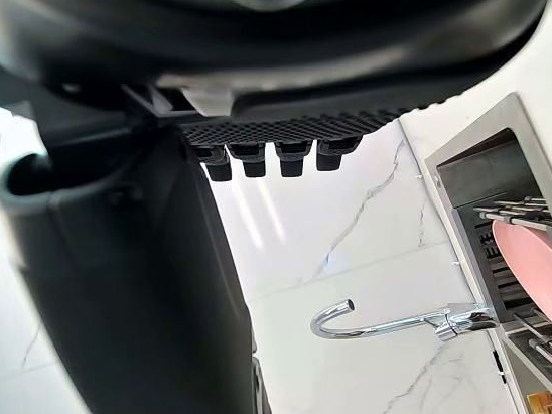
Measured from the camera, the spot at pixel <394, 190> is 68.7 cm away.
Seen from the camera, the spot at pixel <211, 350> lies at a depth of 6.1 cm.
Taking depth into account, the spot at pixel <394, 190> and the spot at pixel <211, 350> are 68.9 cm apart.
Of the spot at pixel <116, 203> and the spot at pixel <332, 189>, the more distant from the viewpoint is the spot at pixel <332, 189>.
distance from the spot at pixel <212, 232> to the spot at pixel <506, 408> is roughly 87.2 cm
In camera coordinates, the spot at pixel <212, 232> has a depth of 6.6 cm.
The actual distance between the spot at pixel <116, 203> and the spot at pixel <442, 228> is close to 72.6 cm.
